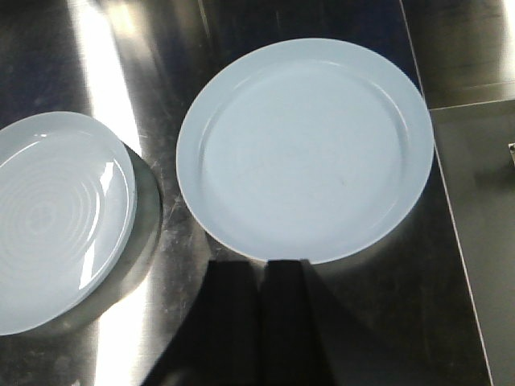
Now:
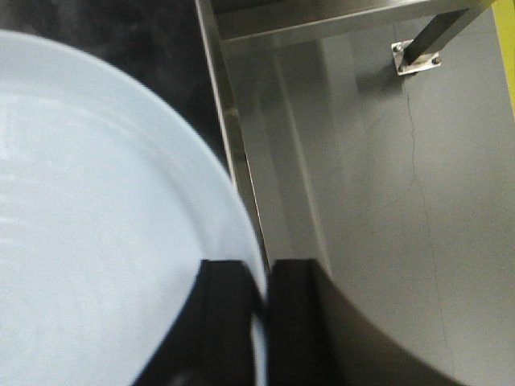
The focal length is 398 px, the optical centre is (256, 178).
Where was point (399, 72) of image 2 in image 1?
out of view
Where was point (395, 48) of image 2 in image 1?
out of view
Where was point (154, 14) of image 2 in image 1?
[392, 38]
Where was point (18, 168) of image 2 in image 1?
[324, 99]
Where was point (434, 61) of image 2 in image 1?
out of view
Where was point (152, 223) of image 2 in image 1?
[385, 122]
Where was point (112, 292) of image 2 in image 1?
[364, 150]
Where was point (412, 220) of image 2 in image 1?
out of view
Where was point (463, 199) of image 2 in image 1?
out of view
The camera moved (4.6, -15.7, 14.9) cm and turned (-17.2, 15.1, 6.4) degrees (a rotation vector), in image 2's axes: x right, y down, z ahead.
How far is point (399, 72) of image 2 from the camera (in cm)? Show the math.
In image 1: out of view, so can't triangulate
Depth by eye ≈ 96.5 cm
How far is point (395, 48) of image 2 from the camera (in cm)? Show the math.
In image 1: out of view, so can't triangulate
Depth by eye ≈ 97.4 cm
